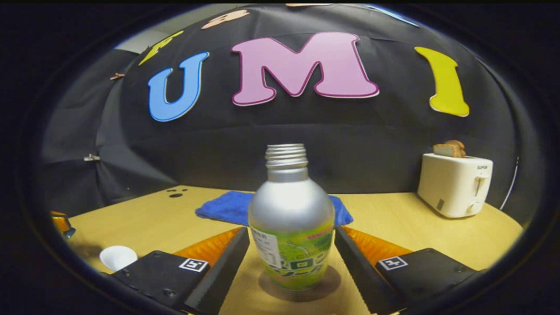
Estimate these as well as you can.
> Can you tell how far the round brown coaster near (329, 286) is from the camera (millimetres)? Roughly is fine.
around 136mm
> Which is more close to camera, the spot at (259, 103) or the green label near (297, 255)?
the green label near (297, 255)
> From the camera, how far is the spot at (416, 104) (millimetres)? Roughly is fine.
around 314mm
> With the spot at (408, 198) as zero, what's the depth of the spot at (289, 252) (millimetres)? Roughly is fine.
around -248mm
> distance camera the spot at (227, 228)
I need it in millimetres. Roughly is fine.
around 310mm
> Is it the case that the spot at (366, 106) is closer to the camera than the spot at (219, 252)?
no
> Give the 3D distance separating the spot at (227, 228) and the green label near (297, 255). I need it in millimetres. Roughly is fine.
around 259mm
